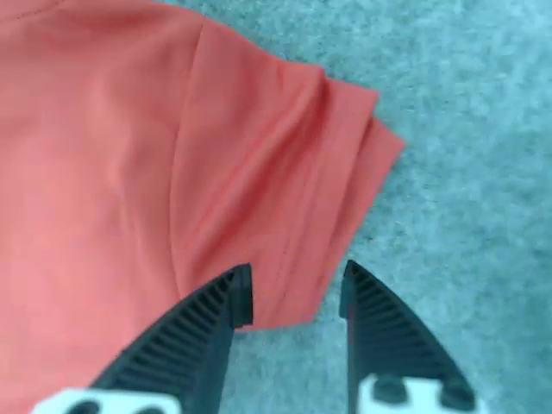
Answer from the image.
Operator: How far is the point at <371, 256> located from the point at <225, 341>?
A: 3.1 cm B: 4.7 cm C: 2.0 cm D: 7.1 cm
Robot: D: 7.1 cm
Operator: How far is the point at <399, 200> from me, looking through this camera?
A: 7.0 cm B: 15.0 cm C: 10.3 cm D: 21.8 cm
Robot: B: 15.0 cm
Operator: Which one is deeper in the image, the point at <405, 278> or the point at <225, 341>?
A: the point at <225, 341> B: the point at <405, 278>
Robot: B: the point at <405, 278>
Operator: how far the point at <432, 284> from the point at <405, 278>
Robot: 1.0 cm.
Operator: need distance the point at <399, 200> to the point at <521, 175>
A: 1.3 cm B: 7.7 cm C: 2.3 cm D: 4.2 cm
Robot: D: 4.2 cm
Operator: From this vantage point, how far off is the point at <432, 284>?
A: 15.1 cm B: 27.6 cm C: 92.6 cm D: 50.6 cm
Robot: A: 15.1 cm
